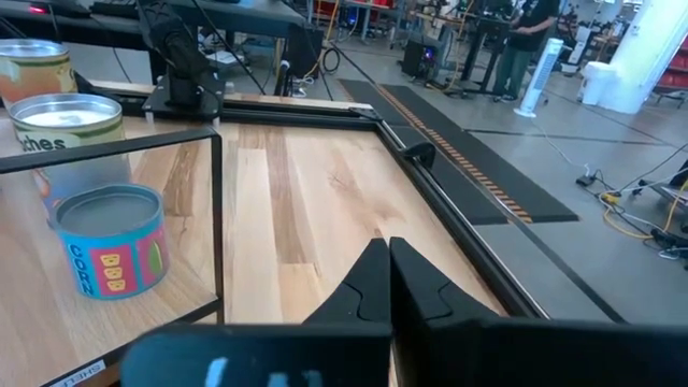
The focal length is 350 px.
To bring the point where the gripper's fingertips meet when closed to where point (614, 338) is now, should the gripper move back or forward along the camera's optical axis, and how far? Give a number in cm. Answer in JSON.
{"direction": "back", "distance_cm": 7.4}

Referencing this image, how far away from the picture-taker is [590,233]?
7.248ft

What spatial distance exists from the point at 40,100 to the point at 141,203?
0.383ft

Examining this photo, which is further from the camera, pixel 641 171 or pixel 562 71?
pixel 562 71

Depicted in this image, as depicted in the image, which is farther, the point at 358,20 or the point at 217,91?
the point at 358,20

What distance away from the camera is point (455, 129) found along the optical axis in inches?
135.09

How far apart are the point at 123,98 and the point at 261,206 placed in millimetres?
380

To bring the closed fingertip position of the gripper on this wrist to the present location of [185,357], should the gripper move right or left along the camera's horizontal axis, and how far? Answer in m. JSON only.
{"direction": "left", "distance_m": 0.027}

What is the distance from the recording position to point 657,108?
5.31 metres

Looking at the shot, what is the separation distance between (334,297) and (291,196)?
416 mm

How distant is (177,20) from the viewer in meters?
0.54

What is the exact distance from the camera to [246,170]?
0.51 meters

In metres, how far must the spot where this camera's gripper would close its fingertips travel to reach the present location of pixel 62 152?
0.14

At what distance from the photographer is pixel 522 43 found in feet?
13.78

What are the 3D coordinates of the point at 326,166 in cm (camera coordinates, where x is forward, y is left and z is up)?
(56.8, 3.7, 5.1)

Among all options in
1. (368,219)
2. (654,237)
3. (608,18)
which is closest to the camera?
(368,219)

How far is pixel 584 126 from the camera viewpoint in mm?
4275

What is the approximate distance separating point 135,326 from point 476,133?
3571mm

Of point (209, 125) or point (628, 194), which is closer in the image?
point (209, 125)

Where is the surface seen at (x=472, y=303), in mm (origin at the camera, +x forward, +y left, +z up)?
(66, -23, -20)

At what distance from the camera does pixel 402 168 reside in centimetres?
60.1

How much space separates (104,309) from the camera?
236 millimetres

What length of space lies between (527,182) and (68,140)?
2913mm

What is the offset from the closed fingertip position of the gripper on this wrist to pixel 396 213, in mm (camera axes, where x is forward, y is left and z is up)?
(375, -54, -3)

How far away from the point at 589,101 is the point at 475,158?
3144mm

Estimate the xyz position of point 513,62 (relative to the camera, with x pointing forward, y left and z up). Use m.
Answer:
(4.360, -2.054, 1.689)

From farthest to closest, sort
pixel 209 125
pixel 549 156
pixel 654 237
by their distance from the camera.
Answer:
pixel 549 156, pixel 654 237, pixel 209 125
